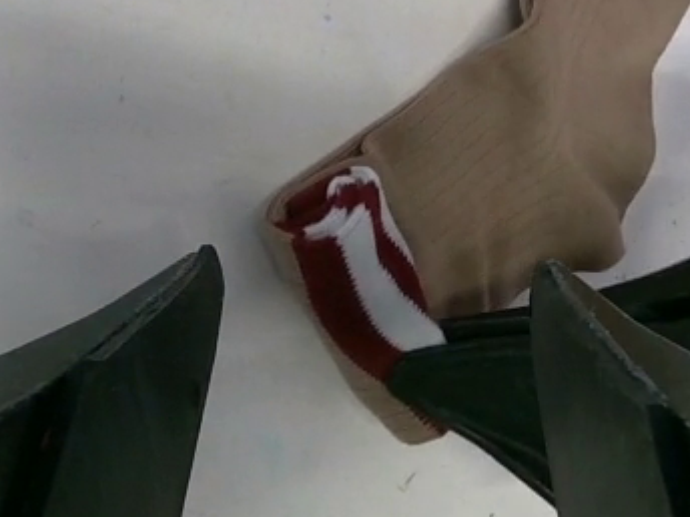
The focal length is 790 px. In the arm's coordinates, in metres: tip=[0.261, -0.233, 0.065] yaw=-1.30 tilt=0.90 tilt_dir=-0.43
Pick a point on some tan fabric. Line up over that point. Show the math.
Tan fabric: at (514, 165)
Where the gripper would land: (238, 210)
Error right in the image ~ 0.087 m
Error up in the image ~ 0.001 m
Image right, in the arm's axes = (cos(yaw), sin(yaw)) = (cos(-1.30), sin(-1.30)) = (0.267, -0.964)
Image up, in the arm's axes = (-sin(yaw), cos(yaw)) = (0.964, 0.267)
Move = error right * image right + error up * image up = 0.087 * (0.267, -0.964) + 0.001 * (0.964, 0.267) = (0.024, -0.084) m
New position = tip + move = (0.261, -0.233) + (0.024, -0.084) = (0.285, -0.317) m
Distance to move = sqrt(0.024**2 + (-0.084)**2) = 0.087 m
Already lined up (within 0.02 m)? 0.087 >= 0.02, so no
